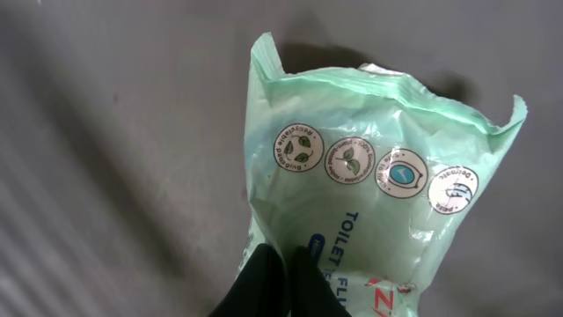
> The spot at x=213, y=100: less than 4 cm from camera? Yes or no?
No
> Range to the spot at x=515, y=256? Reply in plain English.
The spot at x=515, y=256 sits 10.8 cm from the camera.
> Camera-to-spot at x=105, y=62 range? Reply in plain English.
Looking through the camera, the spot at x=105, y=62 is about 10.0 cm away.
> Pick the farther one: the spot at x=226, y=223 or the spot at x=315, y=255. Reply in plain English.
Comparing the spot at x=315, y=255 and the spot at x=226, y=223, the more distant object is the spot at x=226, y=223.
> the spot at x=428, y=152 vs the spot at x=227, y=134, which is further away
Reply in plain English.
In terms of distance to the camera, between the spot at x=428, y=152 and the spot at x=227, y=134 the larger belongs to the spot at x=227, y=134.
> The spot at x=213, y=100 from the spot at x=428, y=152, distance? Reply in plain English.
The segment joining the spot at x=213, y=100 and the spot at x=428, y=152 has a length of 7.2 cm.
